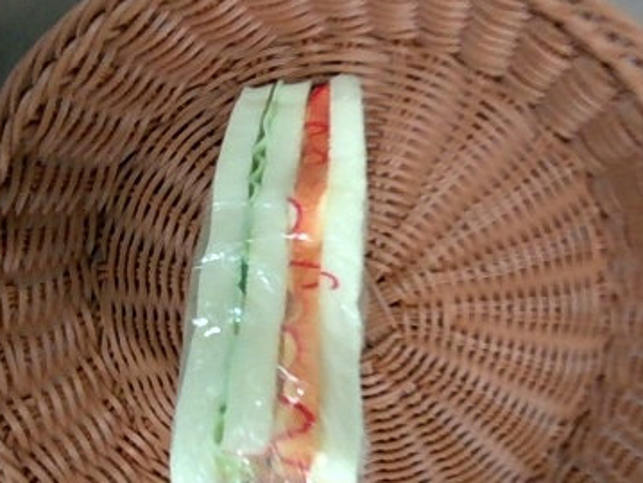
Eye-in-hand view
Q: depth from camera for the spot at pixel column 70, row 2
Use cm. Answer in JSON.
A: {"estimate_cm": 27.6}
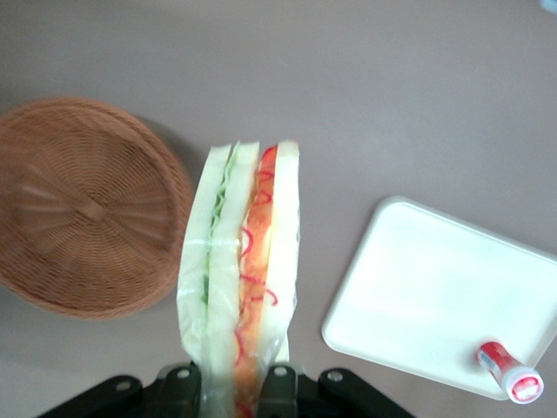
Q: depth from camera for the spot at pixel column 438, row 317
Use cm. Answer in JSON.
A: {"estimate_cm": 52.4}
